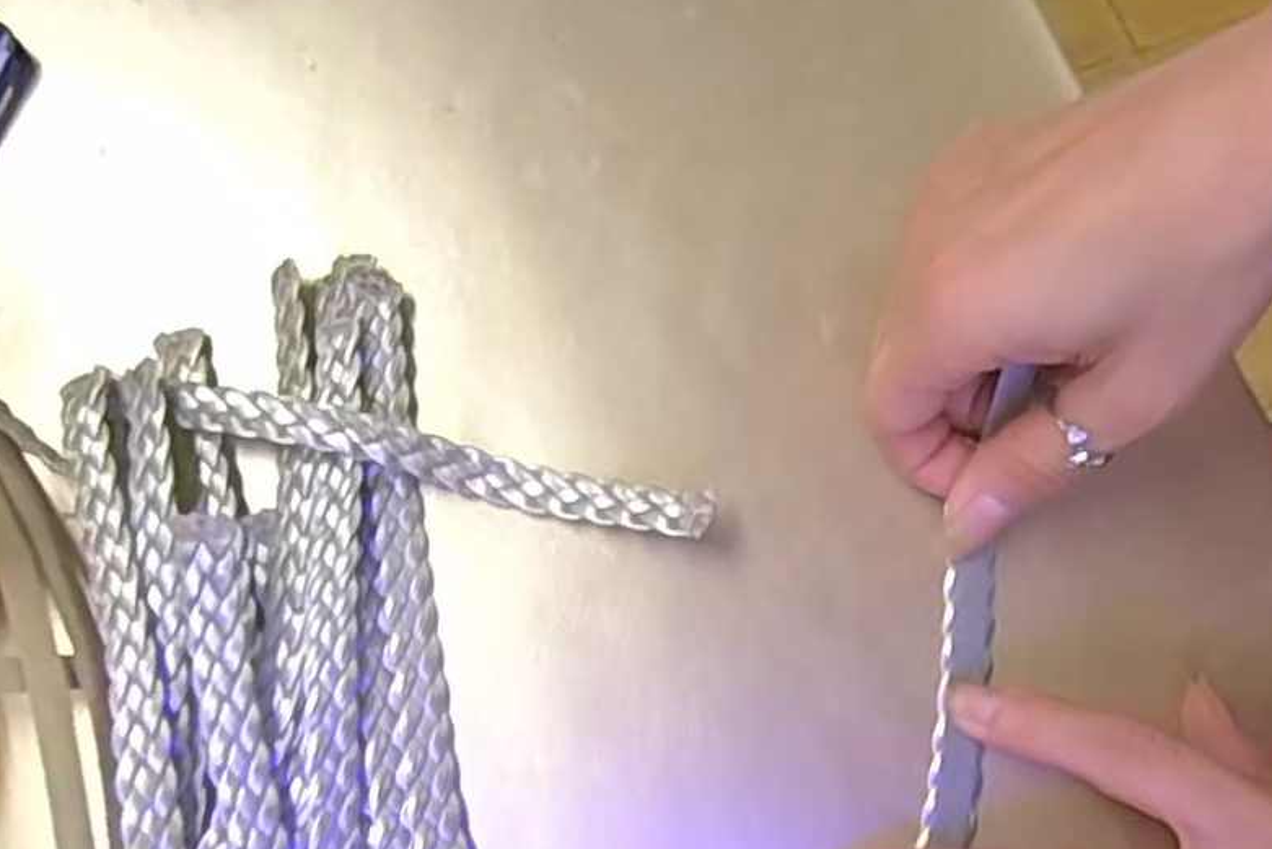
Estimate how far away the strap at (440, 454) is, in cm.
28.5
